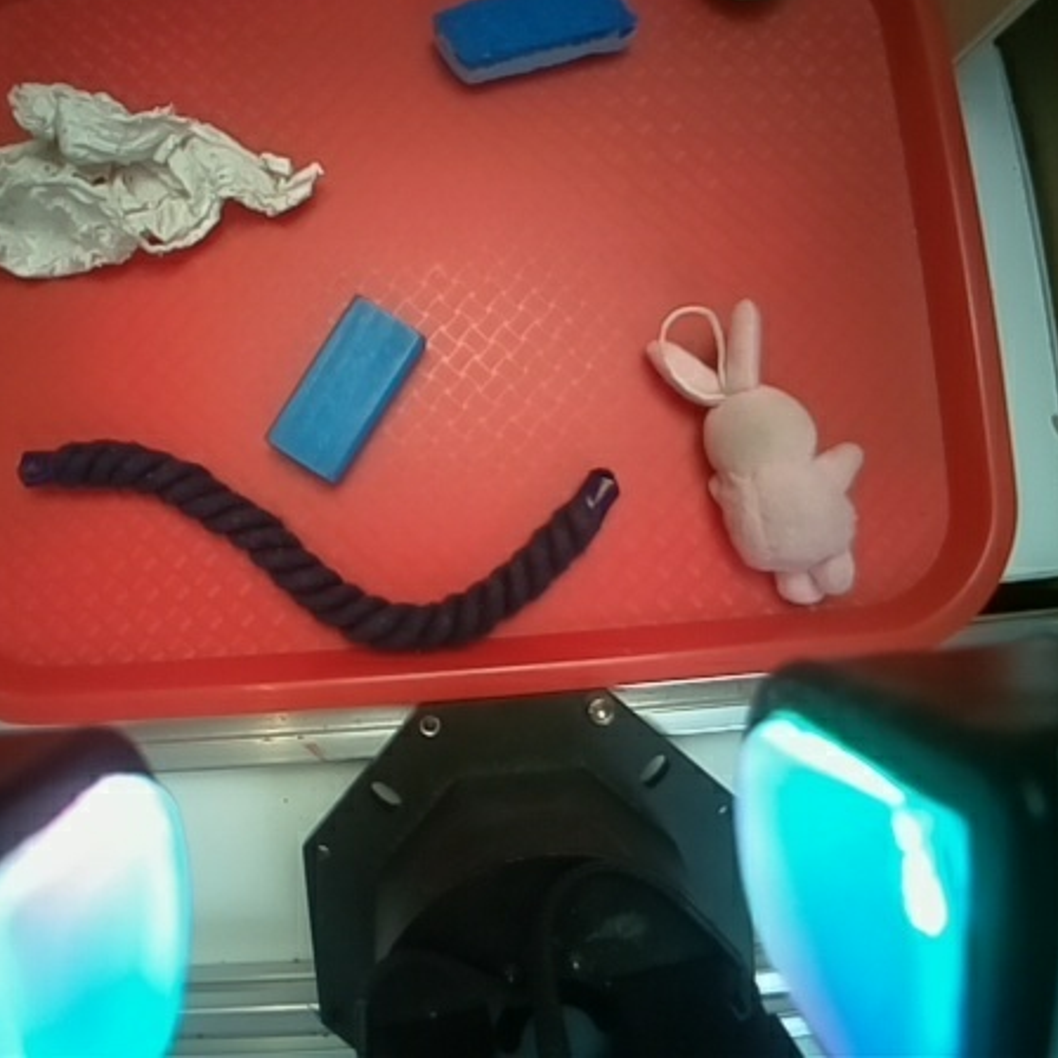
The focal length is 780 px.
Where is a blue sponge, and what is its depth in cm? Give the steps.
Pixel: (534, 22)
Endpoints: (437, 49), (625, 3)
Size in the image = sqrt((625 - 437)^2 + (49 - 3)^2) = 194 px
Physical size: about 7.3 cm
Distance from the camera = focal length * physical size / size in the image = 780 * 7.3 / 194 = 29.4 cm
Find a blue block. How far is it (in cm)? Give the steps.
Pixel: (345, 388)
Endpoints: (300, 463), (394, 316)
Size in the image = sqrt((394 - 300)^2 + (463 - 316)^2) = 174 px
Physical size: about 6.2 cm
Distance from the camera = focal length * physical size / size in the image = 780 * 6.2 / 174 = 27.8 cm
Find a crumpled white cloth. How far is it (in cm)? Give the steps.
Pixel: (107, 175)
Endpoints: (96, 268), (134, 112)
Size in the image = sqrt((134 - 96)^2 + (268 - 112)^2) = 161 px
Physical size: about 5.8 cm
Distance from the camera = focal length * physical size / size in the image = 780 * 5.8 / 161 = 28.1 cm
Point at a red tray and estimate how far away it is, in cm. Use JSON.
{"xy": [456, 527], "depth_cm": 28.4}
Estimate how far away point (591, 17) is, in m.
0.279
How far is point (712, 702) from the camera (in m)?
0.283
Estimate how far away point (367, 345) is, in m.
0.275
